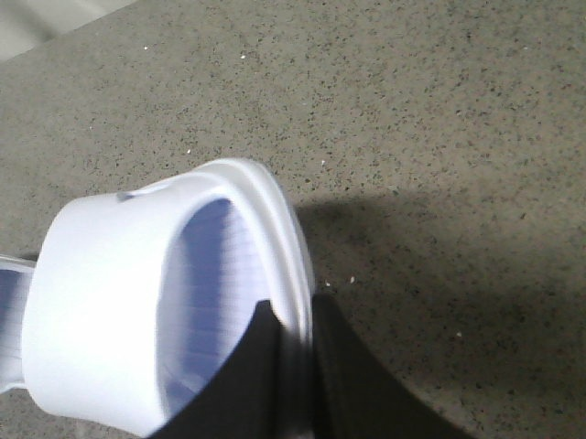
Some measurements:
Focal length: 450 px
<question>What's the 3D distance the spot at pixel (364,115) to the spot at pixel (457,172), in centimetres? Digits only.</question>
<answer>7.9</answer>
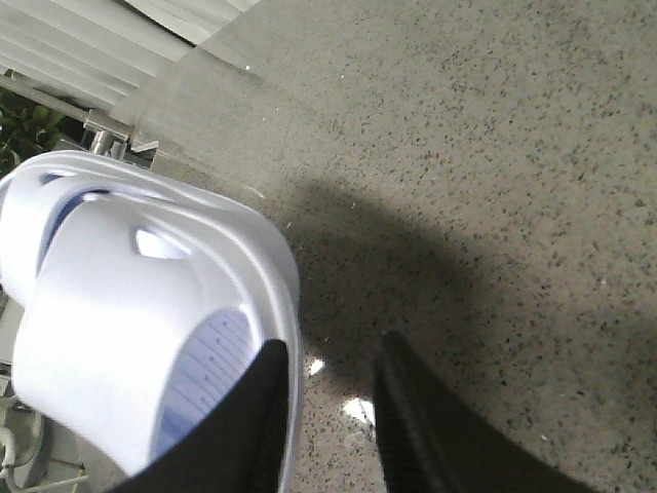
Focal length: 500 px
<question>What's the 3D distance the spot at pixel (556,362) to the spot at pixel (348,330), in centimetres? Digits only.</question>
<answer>12.9</answer>
